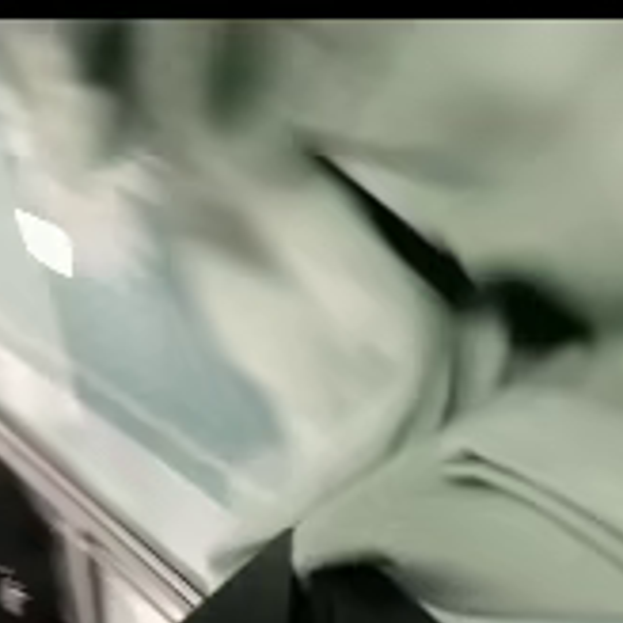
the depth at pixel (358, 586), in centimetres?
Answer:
15.4cm
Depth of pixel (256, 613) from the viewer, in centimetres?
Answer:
14.1cm
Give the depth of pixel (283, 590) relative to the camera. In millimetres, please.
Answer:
152mm
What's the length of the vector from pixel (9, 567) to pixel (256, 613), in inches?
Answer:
19.2in
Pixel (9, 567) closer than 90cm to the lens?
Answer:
Yes
